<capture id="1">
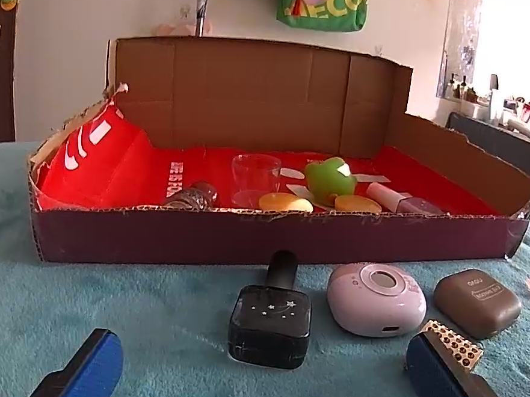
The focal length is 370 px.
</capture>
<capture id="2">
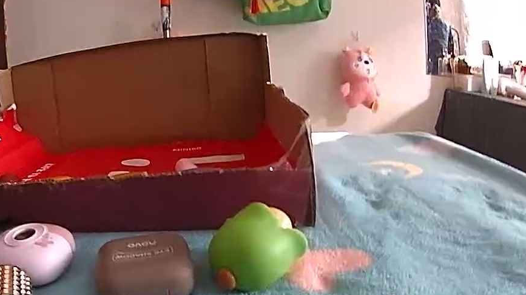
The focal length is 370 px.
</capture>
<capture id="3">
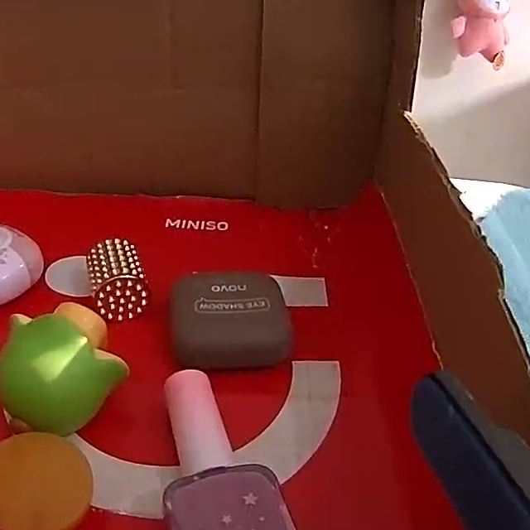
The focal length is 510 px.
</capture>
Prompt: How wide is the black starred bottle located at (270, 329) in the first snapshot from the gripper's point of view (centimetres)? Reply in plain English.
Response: About 3.3 cm.

